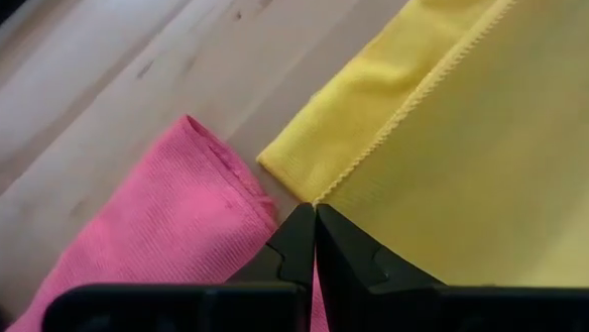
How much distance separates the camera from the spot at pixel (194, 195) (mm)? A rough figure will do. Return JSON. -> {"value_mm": 177}
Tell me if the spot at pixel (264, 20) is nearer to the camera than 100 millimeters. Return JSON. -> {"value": false}
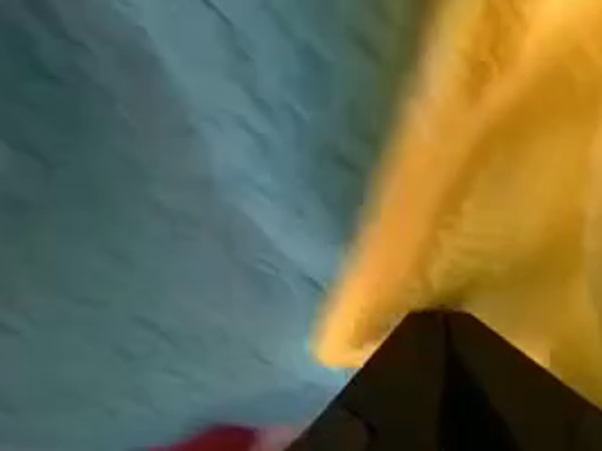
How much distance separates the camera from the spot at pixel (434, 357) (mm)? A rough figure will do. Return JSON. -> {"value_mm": 86}
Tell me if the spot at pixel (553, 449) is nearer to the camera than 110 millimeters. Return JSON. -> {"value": true}
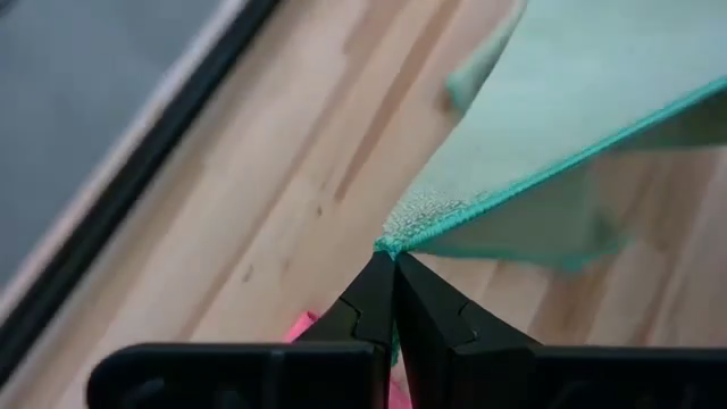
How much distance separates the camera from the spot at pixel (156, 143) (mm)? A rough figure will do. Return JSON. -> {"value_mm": 285}
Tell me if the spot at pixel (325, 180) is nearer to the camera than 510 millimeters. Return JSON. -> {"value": true}
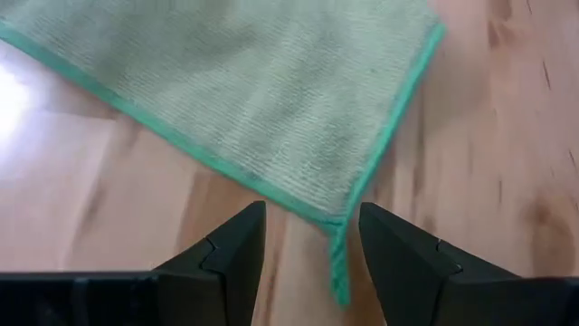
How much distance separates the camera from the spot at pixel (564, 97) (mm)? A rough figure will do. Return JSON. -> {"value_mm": 137}
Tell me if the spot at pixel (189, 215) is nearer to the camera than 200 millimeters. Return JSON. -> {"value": true}
